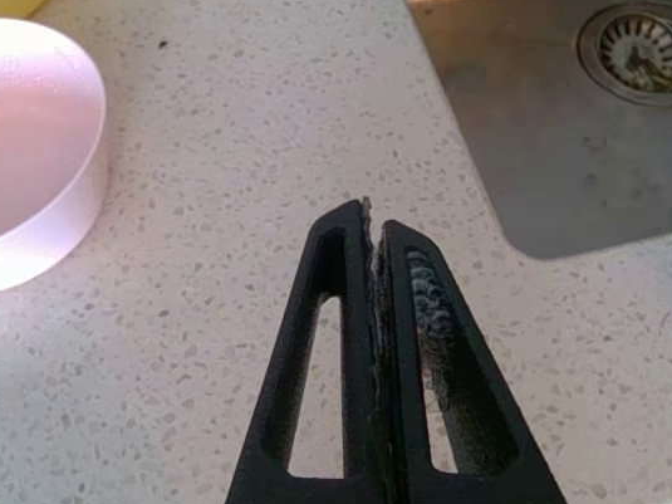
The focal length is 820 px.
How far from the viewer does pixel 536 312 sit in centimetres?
32.0

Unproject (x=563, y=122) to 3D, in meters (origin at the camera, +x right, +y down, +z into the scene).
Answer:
(0.170, -0.096, 0.624)

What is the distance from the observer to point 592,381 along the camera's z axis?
304 mm

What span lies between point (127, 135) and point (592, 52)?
427mm

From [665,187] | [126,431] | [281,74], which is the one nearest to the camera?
[126,431]

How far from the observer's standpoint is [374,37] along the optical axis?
0.41m

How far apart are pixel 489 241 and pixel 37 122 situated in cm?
20.7

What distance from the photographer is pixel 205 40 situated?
1.335 ft

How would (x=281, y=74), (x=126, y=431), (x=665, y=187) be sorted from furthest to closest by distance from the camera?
1. (x=665, y=187)
2. (x=281, y=74)
3. (x=126, y=431)

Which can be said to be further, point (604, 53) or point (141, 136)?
point (604, 53)

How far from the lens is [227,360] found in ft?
1.03

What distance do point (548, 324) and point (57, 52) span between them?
0.23 metres

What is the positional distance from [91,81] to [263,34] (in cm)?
10.4

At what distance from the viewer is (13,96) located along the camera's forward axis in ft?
1.20

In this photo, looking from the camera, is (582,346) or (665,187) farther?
(665,187)

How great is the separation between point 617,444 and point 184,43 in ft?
0.89

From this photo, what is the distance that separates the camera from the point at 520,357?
30.9 centimetres

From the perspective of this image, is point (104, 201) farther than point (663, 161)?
No

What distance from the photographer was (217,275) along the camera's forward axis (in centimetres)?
33.4

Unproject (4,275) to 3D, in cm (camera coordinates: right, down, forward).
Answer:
(-13.4, 1.0, 32.5)

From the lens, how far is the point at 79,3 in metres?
0.42

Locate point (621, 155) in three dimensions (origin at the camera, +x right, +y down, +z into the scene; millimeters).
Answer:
(206, -70, 607)

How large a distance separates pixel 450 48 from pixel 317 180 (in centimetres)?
36.3
